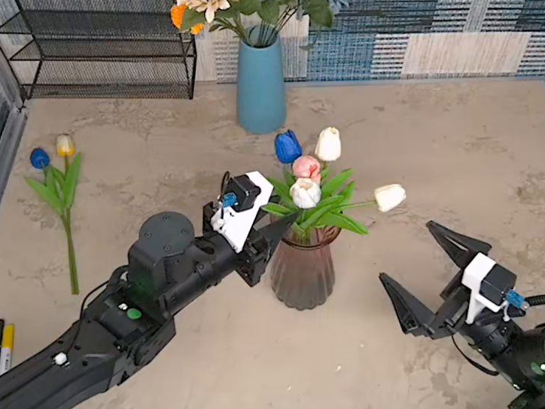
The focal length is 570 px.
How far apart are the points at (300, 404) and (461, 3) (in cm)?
80.9
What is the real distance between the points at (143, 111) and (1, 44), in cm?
31.7
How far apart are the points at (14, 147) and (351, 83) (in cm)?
72.4
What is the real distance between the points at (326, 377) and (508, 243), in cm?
40.6
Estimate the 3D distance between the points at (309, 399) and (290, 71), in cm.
68.6
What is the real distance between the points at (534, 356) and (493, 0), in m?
0.754
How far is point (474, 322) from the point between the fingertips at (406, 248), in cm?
11.5
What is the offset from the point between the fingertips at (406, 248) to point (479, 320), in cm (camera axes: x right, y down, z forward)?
7.4, 7.5, -5.2
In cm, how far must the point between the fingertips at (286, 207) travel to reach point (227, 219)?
13.4
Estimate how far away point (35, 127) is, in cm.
117.6
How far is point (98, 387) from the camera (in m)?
0.560
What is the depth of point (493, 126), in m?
1.178
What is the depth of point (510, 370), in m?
0.668
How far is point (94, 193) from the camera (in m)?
1.062
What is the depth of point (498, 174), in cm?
111.5
